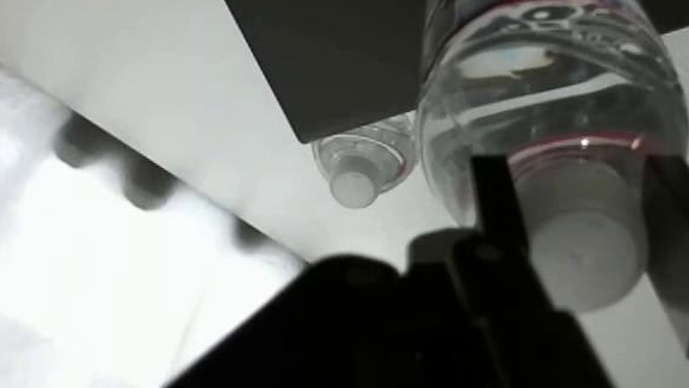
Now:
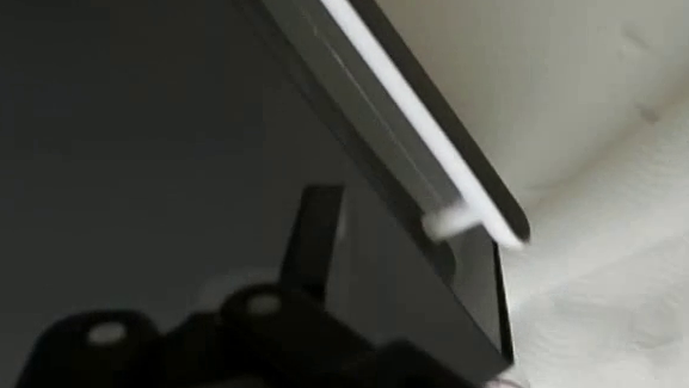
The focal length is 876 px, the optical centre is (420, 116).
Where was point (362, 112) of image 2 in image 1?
out of view
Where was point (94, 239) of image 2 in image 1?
out of view
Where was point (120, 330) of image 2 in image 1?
on the gripper
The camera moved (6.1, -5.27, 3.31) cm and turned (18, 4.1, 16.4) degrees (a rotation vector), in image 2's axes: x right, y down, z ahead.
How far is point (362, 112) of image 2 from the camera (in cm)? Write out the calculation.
In image 1: out of view, so can't triangulate
Depth ~ 36.5 cm
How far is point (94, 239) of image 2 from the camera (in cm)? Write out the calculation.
In image 1: out of view, so can't triangulate
Depth ~ 33.7 cm
